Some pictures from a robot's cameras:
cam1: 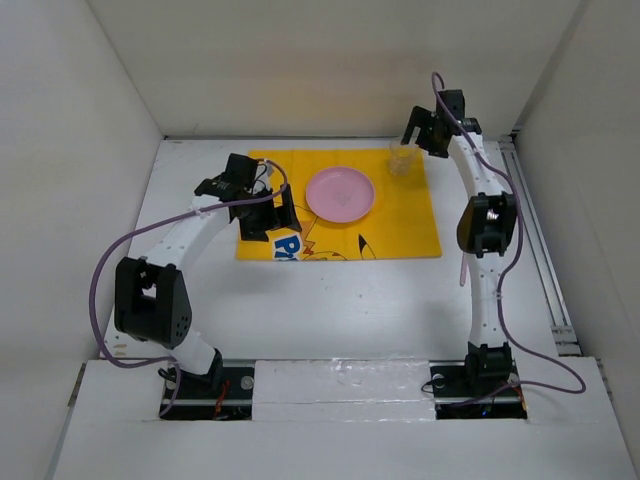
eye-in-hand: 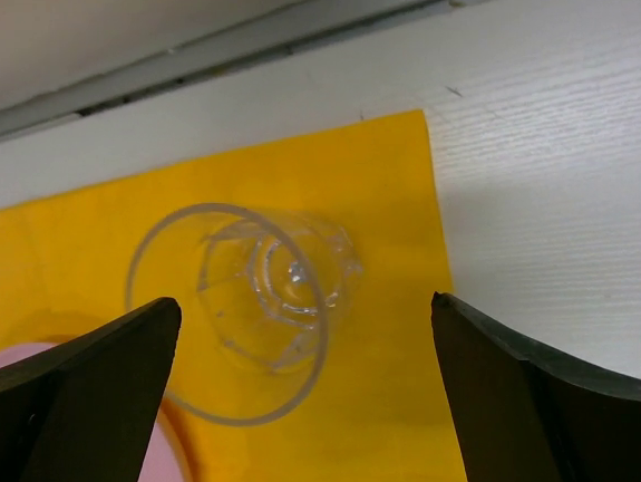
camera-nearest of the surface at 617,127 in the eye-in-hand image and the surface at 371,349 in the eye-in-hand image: the surface at 617,127 in the eye-in-hand image
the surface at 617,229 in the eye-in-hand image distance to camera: 19 cm
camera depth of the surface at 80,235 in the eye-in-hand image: 29 cm
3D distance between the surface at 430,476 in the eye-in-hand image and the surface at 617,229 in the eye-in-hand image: 15 cm
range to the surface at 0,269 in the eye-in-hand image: 31 cm
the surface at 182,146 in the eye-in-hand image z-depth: 26 cm
